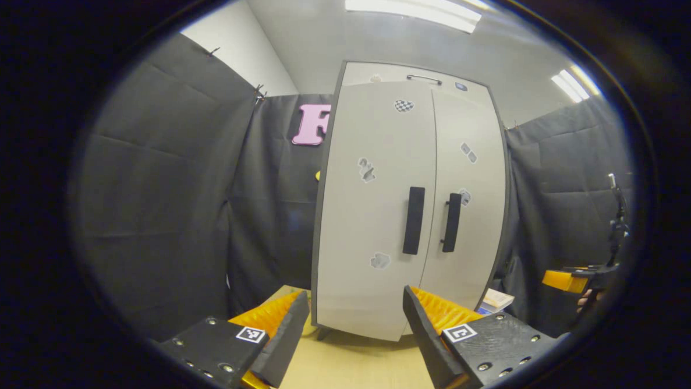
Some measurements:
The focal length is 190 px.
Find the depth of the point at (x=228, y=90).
76.5 cm.
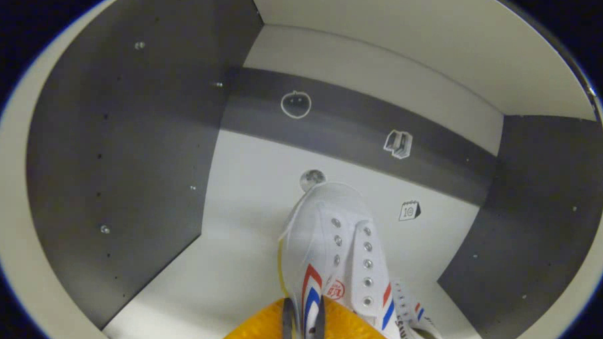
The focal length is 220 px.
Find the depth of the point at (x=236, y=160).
27.2 cm.
